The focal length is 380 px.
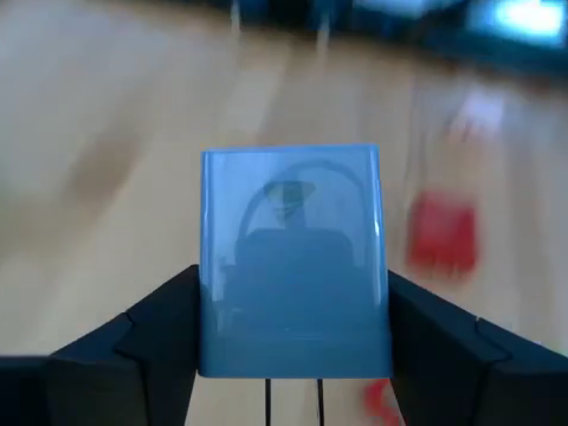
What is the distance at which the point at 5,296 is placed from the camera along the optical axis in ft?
0.825

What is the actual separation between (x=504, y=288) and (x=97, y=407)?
31.8cm

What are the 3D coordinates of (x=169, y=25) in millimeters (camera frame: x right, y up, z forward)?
(-136, 223, 445)

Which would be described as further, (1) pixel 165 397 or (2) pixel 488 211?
(2) pixel 488 211

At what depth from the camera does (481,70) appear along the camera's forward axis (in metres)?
0.451

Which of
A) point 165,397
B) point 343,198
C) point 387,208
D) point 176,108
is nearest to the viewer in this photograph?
point 165,397

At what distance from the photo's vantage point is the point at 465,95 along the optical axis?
0.423m

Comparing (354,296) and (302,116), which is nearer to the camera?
(354,296)

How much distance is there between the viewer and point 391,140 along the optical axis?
1.230 feet

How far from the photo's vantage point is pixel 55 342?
0.786 feet

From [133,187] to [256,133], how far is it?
0.124m

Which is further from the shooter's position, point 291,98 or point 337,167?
point 291,98

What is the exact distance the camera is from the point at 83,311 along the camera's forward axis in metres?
0.253

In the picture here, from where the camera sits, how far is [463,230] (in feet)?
0.941

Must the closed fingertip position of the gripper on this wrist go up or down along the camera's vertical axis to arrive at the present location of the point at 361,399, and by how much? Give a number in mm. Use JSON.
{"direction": "down", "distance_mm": 97}

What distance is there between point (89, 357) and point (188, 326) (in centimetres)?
2.8

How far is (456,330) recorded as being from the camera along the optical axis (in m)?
0.071

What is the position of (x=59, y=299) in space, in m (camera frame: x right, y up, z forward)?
(-0.158, -0.061, 0.255)

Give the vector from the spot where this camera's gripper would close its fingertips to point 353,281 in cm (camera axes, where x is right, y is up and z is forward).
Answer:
(1.5, 0.5, -2.0)

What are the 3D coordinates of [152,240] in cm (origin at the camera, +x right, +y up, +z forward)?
(-10.2, -2.1, 28.8)

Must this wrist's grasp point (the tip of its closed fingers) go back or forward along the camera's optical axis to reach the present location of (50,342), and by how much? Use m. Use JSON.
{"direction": "forward", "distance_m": 0.130}

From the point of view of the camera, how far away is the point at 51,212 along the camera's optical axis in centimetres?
29.2

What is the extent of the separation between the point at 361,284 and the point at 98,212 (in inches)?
10.51

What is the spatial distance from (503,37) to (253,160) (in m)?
0.468

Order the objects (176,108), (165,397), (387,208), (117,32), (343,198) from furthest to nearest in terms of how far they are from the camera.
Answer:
(117,32) → (176,108) → (387,208) → (343,198) → (165,397)

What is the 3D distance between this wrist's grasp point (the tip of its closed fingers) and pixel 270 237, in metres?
0.024

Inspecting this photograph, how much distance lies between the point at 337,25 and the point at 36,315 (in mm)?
424
